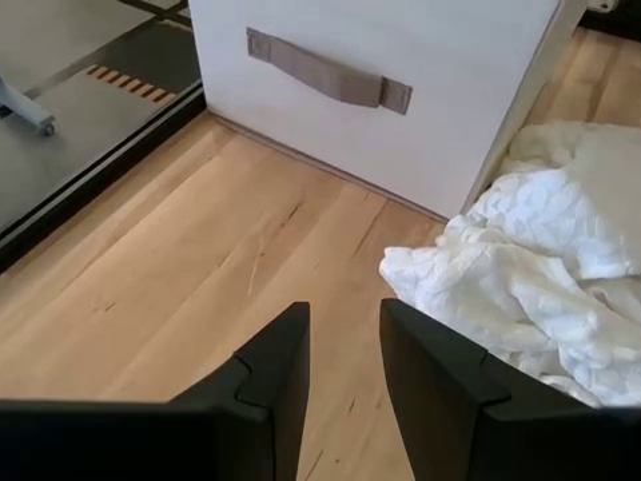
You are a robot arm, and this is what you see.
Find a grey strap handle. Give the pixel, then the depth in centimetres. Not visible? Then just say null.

(x=330, y=70), 32 centimetres

